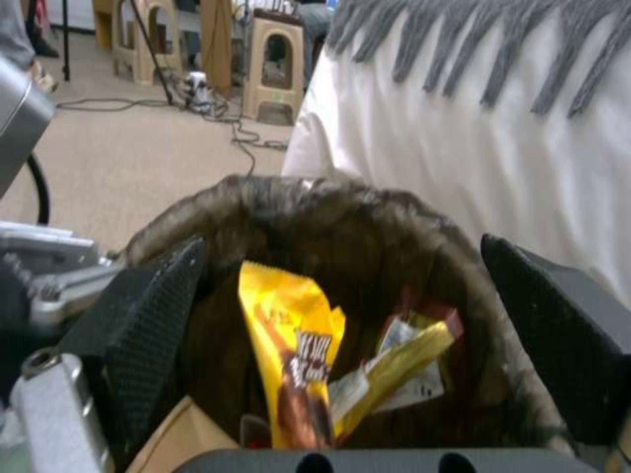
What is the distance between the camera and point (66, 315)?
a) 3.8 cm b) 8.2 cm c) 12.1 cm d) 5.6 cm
c
